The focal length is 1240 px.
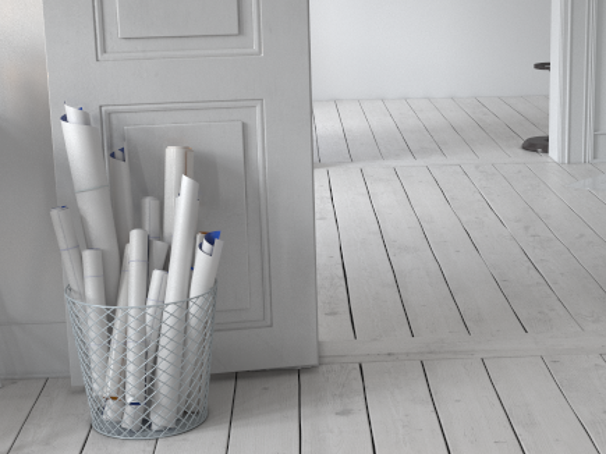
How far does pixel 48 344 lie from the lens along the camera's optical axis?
3.49 m

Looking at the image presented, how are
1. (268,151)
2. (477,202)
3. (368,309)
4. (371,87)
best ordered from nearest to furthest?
(268,151) < (368,309) < (477,202) < (371,87)

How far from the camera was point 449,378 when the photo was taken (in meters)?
3.37

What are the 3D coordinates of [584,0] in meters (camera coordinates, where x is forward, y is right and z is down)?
(6.27, 1.44, -1.16)

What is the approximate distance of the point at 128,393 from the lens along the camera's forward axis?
3.00 m

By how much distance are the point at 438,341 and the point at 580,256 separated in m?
1.14

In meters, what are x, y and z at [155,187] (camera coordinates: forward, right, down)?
(3.26, -0.38, -0.10)

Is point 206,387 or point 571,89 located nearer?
point 206,387

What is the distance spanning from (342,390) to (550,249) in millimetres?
1652

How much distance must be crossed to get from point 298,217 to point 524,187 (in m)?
2.75

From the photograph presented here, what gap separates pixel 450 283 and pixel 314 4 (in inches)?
199

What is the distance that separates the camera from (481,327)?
3.80 m

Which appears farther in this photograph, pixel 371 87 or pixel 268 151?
pixel 371 87

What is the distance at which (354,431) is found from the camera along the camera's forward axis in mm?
3040

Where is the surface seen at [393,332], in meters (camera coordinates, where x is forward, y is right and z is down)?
(3.79, 0.28, 0.32)

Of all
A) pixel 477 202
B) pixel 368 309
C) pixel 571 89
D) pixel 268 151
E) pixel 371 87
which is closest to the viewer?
pixel 268 151

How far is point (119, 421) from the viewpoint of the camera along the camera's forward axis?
10.1 ft

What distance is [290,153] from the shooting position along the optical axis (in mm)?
3305

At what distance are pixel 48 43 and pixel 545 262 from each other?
214 centimetres

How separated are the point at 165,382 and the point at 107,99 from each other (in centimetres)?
74

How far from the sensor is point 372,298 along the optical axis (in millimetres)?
4142

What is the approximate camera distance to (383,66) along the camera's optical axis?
359 inches

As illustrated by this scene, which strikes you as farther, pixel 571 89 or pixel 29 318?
pixel 571 89
